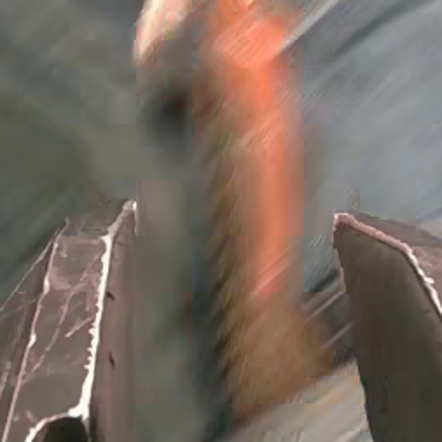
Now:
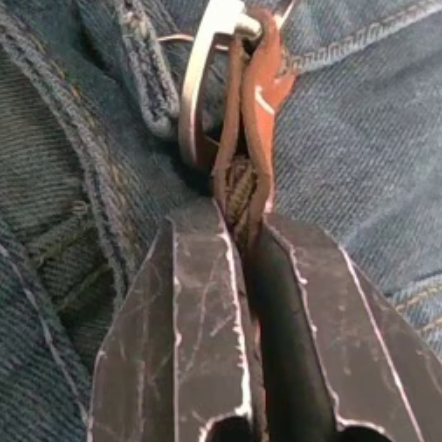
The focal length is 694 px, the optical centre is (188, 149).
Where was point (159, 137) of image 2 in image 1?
moved
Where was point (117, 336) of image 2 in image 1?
on the gripper
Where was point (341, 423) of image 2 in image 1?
on the gripper
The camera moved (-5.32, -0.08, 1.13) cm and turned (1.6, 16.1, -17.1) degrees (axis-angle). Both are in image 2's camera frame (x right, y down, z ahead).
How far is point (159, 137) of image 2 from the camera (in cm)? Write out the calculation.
Match in image 1: it moved, so can't triangulate
Depth: about 11.7 cm
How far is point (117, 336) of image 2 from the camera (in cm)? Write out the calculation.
Match in image 1: it moves with the camera, so can't triangulate
Depth: about 6.8 cm
